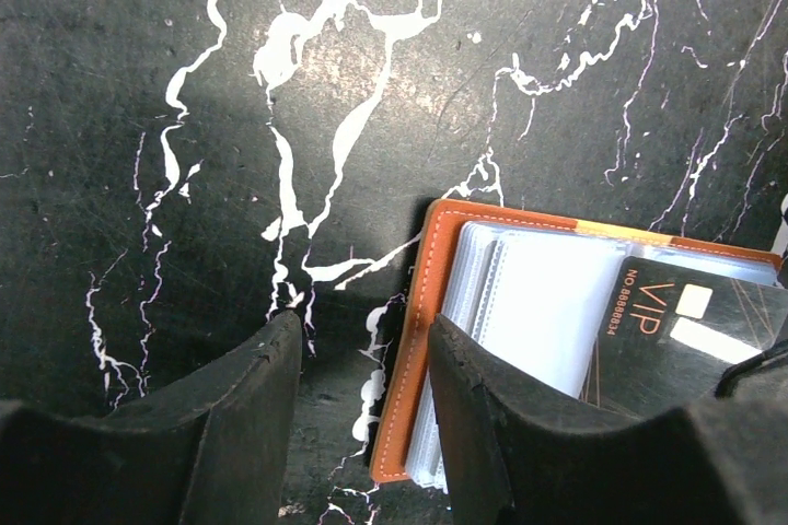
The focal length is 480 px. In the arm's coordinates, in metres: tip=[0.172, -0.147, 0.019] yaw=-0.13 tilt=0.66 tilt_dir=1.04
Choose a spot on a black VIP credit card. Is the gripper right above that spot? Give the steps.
Black VIP credit card: pixel (692, 322)
Going straight down, the gripper lands at: (355, 315)
Offset right in the picture ~ 0.121 m
Offset up in the picture ~ -0.008 m
Picture right, in the arm's axes = (cos(yaw), sin(yaw)) = (cos(-0.13), sin(-0.13)) = (0.992, -0.130)
Picture up, in the arm's axes = (-sin(yaw), cos(yaw)) = (0.130, 0.992)
Move = offset right * picture right + offset up * picture up = 0.121 * (0.992, -0.130) + (-0.008) * (0.130, 0.992) = (0.119, -0.024) m
Goal = tip + move = (0.172, -0.147) + (0.119, -0.024) = (0.291, -0.171) m
Distance to move = sqrt(0.119**2 + (-0.024)**2) = 0.121 m
Lined up (within 0.02 m)? 0.121 >= 0.02, so no
